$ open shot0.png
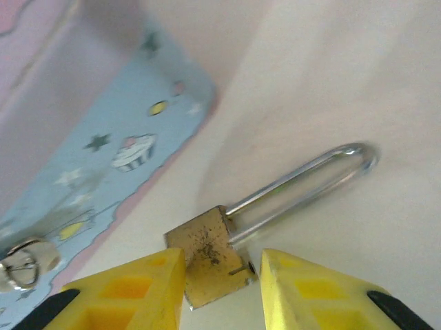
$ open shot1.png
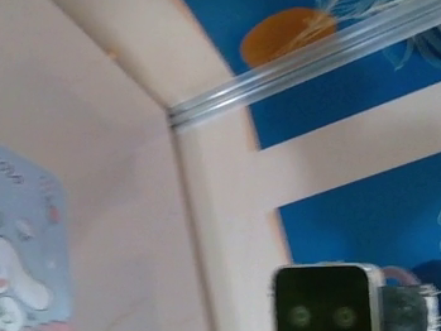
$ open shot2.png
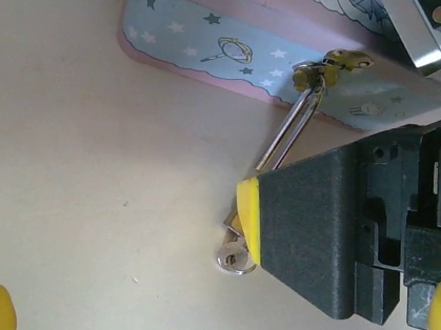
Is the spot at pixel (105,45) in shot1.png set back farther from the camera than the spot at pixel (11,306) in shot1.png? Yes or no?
yes
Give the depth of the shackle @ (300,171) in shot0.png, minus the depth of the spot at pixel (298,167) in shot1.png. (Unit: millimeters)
-745 mm
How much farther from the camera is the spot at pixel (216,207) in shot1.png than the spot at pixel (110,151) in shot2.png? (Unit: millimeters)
688 mm
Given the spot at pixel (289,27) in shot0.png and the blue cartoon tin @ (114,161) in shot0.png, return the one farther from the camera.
the spot at pixel (289,27) in shot0.png
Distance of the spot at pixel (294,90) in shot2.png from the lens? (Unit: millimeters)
205 mm
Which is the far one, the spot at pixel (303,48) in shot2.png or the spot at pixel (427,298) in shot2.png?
the spot at pixel (303,48) in shot2.png
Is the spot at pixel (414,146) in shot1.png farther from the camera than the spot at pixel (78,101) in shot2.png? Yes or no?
yes
